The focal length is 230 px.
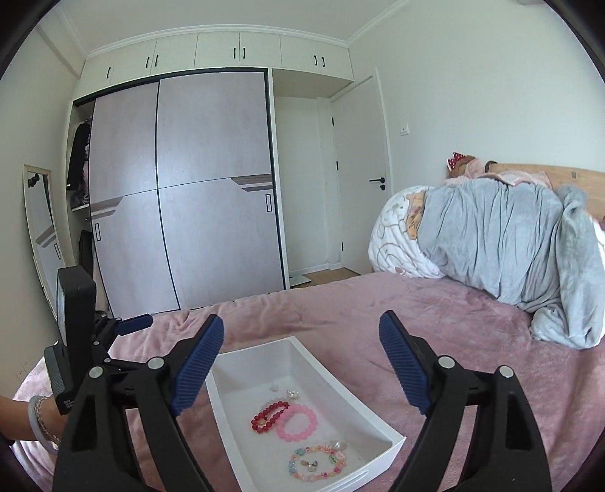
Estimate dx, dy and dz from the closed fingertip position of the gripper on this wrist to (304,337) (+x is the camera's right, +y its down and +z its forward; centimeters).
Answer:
(0.2, 16.8, 40.6)

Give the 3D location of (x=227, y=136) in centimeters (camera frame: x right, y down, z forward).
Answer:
(-55.5, -84.3, 148.7)

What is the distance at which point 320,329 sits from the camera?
1.837ft

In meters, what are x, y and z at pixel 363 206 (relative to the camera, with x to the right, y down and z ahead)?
(0.568, -0.433, 2.137)

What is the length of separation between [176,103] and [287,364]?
1.810 meters

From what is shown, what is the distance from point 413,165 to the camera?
58.26 inches

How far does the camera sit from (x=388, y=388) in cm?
36.3

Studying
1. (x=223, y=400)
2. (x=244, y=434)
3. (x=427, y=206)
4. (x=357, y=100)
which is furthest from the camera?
(x=357, y=100)

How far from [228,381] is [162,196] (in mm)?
1483

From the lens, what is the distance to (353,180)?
2.186m

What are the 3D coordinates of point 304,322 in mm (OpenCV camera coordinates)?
(3, 184, 592)

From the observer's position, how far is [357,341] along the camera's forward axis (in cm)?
50.6

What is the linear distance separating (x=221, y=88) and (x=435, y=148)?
63.15 inches

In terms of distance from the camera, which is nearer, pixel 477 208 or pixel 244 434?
pixel 244 434

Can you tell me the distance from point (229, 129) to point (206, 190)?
1.597ft

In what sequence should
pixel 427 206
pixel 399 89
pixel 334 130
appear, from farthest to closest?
pixel 334 130
pixel 399 89
pixel 427 206

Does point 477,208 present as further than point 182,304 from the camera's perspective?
No

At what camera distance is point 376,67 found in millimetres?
1461

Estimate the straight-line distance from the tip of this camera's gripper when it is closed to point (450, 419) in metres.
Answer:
0.094

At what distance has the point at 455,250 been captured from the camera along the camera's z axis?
0.669 m

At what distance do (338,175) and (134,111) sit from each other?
2.080 meters

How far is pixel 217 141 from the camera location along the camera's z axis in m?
1.467

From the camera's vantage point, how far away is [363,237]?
221.6cm

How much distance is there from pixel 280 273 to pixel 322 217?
929 mm

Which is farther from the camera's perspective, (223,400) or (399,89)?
(399,89)

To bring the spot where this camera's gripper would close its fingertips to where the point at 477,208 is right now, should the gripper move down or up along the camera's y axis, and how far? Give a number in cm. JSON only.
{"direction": "up", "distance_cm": 18.7}

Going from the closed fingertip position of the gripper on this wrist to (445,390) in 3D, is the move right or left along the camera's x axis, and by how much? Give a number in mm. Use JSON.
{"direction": "right", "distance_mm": 55}
